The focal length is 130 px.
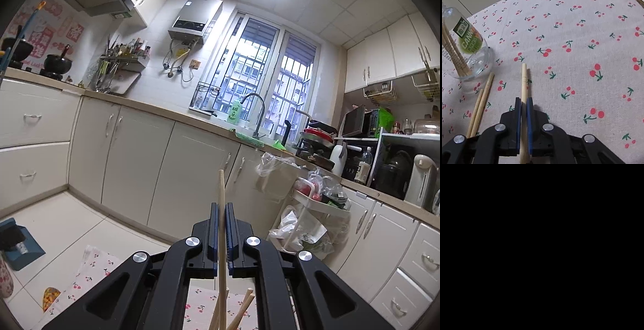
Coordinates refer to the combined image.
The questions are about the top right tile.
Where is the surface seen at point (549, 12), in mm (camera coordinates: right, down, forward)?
(13, -110, 188)

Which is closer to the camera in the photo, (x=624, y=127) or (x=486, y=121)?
(x=624, y=127)

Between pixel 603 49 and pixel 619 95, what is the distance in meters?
0.053

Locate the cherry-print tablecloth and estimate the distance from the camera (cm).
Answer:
[587,33], 14.5 cm

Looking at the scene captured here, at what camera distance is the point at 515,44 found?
185 mm

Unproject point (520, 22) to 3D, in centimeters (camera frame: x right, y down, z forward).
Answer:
(-3.6, -10.0, 20.4)

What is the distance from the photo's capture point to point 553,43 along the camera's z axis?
158mm

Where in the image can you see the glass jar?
(455, 48)

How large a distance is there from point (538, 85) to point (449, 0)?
1255 mm

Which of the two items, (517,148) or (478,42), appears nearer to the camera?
(517,148)

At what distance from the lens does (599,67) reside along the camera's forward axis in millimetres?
124

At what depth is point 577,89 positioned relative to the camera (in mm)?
124

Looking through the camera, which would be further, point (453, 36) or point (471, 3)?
point (471, 3)

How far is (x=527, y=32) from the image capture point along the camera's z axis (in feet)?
0.611

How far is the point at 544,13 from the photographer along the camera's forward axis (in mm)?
192

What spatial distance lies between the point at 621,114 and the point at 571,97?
0.165ft

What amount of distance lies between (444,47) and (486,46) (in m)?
0.068

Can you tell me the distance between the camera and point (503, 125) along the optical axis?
0.078 metres

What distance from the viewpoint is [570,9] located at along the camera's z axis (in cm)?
17.4
